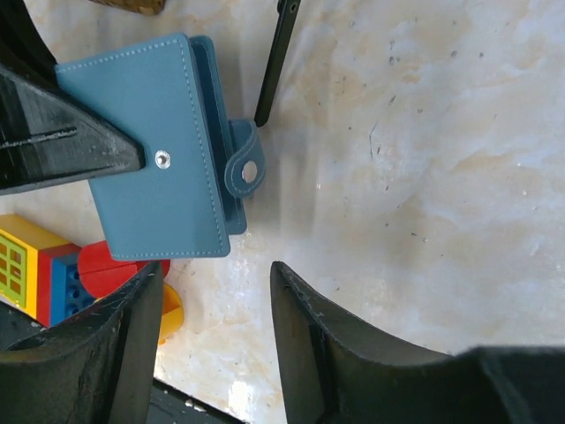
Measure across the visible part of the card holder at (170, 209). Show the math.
Real span ≈ 10.1 cm
Edges: (138, 44), (202, 256)
Span in pixels = √((202 − 138)² + (256 − 44)²) = 221 px
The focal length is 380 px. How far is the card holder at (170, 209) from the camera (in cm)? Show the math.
Distance = focal length × real span / span in pixels = 380 × 10.1 / 221 = 17.4 cm
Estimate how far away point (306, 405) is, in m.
0.08
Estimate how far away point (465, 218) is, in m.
0.17
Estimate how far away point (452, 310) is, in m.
0.17
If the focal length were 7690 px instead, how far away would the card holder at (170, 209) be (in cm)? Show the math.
Distance = focal length × real span / span in pixels = 7690 × 10.1 / 221 = 351.4 cm
